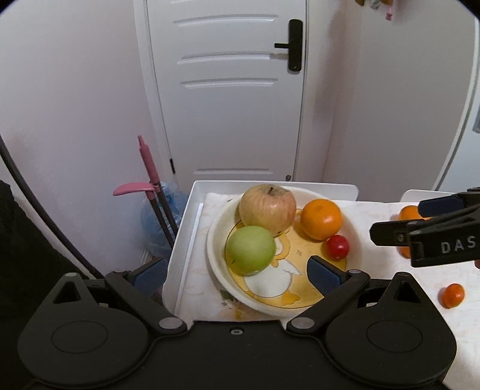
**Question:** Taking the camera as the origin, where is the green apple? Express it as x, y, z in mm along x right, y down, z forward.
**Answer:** 15, 43, 233

